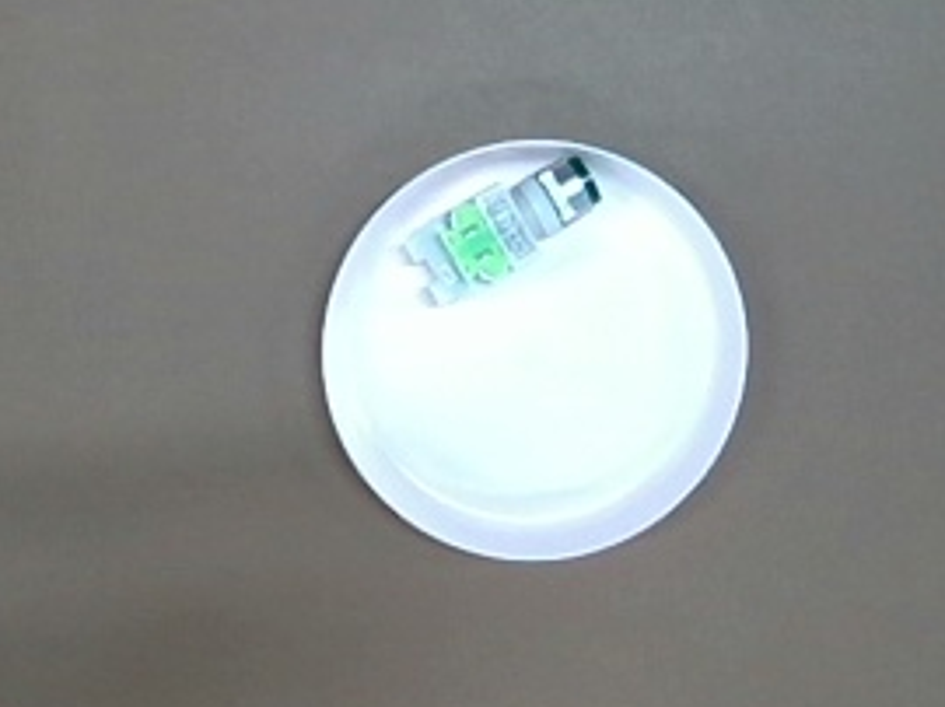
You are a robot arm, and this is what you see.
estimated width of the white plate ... 18.5 centimetres
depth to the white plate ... 60.8 centimetres
